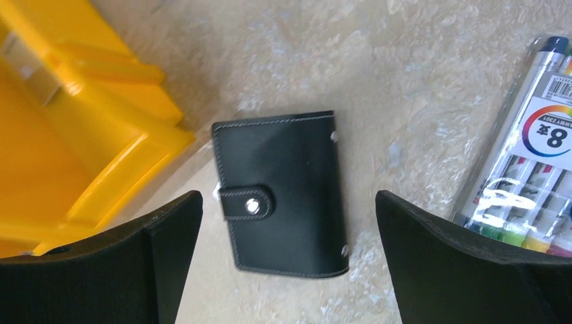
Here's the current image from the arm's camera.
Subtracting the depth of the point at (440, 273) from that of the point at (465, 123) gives 7.9 centimeters.
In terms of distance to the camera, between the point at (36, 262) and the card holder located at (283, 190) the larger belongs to the card holder located at (283, 190).
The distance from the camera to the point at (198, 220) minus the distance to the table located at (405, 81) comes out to -2.3 centimeters.
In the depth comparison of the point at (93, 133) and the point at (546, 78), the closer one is the point at (546, 78).
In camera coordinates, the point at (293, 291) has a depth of 21.7 centimeters.
